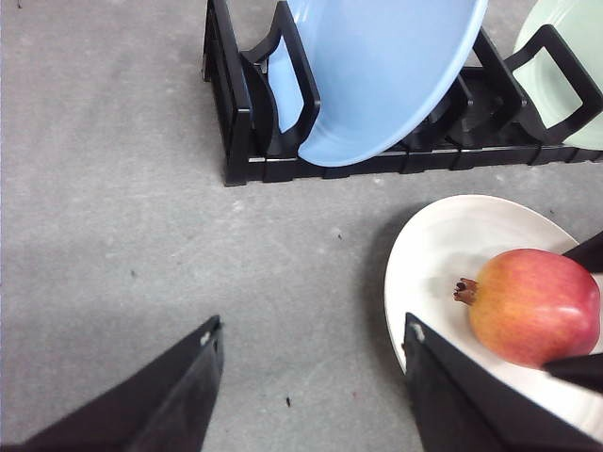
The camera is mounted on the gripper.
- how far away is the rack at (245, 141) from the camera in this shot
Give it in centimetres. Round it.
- Approx. 29 cm.
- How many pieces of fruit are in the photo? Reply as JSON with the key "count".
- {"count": 1}
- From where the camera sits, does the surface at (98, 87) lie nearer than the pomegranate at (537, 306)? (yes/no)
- No.
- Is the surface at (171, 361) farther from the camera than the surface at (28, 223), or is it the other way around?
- The surface at (28, 223).
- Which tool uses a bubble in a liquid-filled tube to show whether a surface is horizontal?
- A spirit level uses a bubble to show whether a surface is horizontal.
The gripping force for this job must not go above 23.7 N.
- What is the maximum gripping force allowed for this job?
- The maximum gripping force allowed is 23.7 N.
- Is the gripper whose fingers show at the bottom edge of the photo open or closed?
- It is open
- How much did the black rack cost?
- The photo can't show what the rack cost, so I can't tell.
